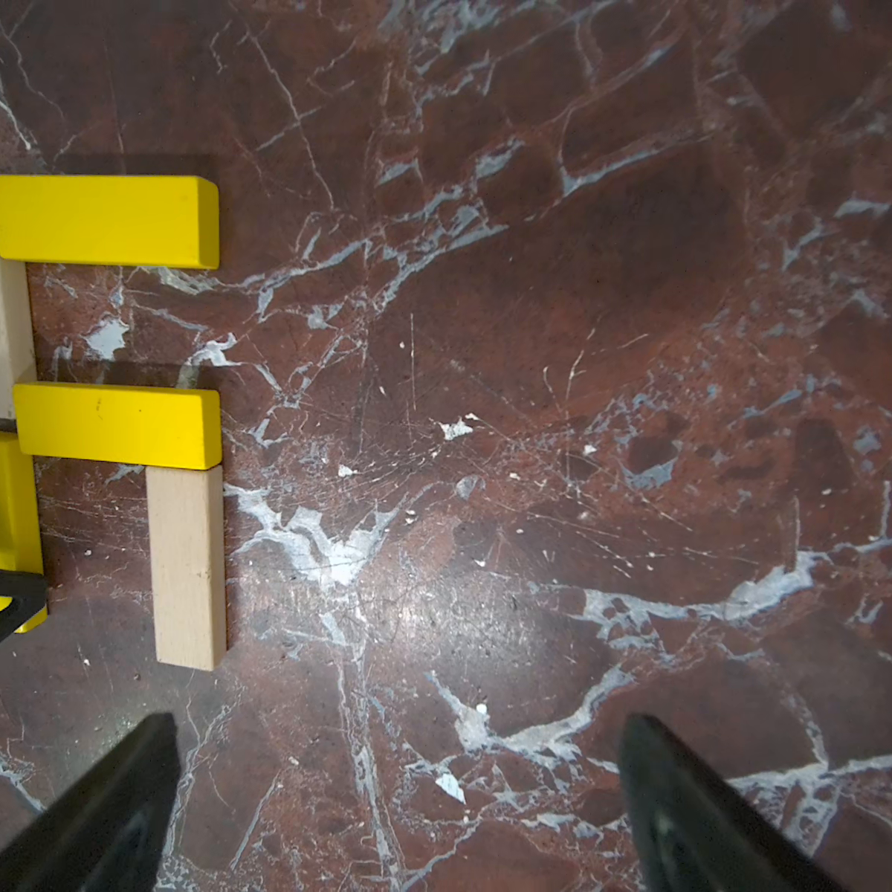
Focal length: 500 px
remaining TCP advance to the top yellow bar located at (104, 218): 14.8 centimeters
TCP vertical move in camera frame for the top yellow bar located at (104, 218): up
finger-to-tan bar located at (188, 569) gap: 15.8 centimeters
left or right from the fingertips to the top yellow bar located at (104, 218): left
